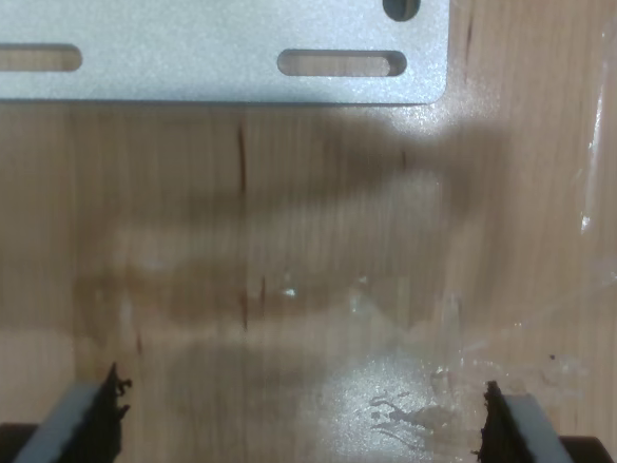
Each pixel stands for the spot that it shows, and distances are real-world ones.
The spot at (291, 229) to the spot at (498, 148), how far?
5.8 cm
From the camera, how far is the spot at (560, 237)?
17.6 cm
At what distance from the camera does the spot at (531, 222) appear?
17.4 cm
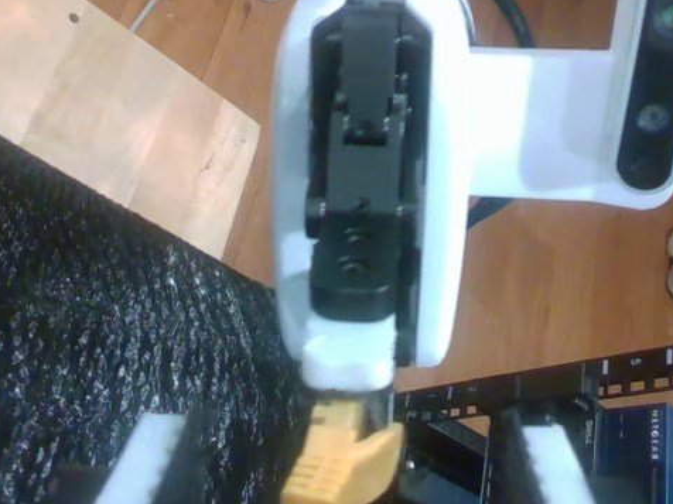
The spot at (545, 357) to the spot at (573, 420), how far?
163.1 cm
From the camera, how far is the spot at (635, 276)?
252.3 cm
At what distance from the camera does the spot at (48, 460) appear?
48.6 cm
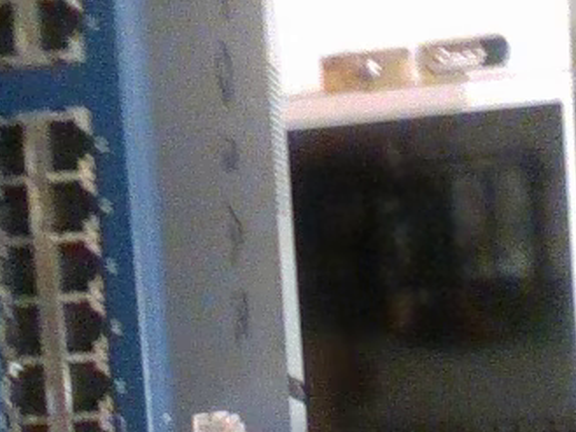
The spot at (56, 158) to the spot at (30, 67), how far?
2.1 cm
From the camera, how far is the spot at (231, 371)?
33.3 cm
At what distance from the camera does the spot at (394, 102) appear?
71.8 cm
